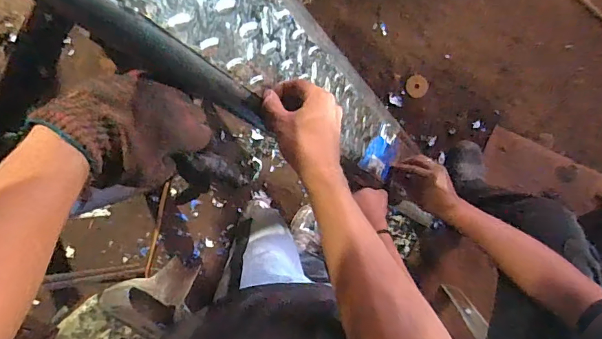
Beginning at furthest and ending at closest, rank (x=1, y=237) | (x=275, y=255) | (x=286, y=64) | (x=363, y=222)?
1. (x=275, y=255)
2. (x=286, y=64)
3. (x=363, y=222)
4. (x=1, y=237)

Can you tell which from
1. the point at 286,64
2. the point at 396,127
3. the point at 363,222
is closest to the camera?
the point at 363,222

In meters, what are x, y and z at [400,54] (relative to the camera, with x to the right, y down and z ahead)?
(0.301, -0.343, 1.278)

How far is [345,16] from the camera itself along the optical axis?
1282mm

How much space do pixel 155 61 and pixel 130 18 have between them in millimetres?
52

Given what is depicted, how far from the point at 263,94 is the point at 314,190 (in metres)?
0.14

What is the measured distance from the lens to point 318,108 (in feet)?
1.37

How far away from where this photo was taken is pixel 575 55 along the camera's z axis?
4.172ft

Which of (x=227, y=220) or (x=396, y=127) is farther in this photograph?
(x=227, y=220)

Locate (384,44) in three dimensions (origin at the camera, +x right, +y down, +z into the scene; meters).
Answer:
(0.253, -0.373, 1.275)

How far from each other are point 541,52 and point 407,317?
4.189 feet

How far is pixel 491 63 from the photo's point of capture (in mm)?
1353

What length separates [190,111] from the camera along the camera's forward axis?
400mm

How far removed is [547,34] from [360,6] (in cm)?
57.7

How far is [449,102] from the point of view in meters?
1.30

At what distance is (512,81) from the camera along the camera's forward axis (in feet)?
4.40

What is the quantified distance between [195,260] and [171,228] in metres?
0.12

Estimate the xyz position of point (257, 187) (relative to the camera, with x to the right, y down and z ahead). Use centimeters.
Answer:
(-12.8, 5.5, 127.3)

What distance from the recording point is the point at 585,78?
133.1cm

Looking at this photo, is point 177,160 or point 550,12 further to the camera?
point 550,12

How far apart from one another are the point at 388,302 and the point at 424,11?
1166 mm

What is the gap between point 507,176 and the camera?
131.5 centimetres

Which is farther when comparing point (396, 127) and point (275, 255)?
point (396, 127)
